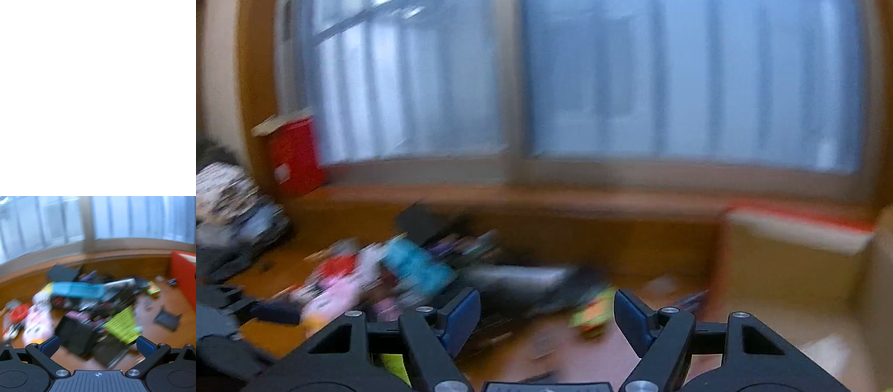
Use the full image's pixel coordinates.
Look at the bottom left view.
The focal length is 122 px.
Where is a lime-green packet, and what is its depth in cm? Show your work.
Position in the image: (122, 326)
Edge pixels: (115, 315), (133, 341)
Apparent span = √((133 − 115)² + (341 − 315)²) = 32 px
Actual span ≈ 6.2 cm
Depth = focal length × actual span / apparent span = 122 × 6.2 / 32 = 23.6 cm
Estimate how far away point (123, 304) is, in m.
0.27
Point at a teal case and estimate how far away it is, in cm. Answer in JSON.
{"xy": [77, 290], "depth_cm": 30.6}
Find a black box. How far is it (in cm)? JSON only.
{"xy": [76, 336], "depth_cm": 24.0}
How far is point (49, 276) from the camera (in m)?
0.34
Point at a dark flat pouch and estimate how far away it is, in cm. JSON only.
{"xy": [167, 319], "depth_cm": 27.5}
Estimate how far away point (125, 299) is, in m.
0.27
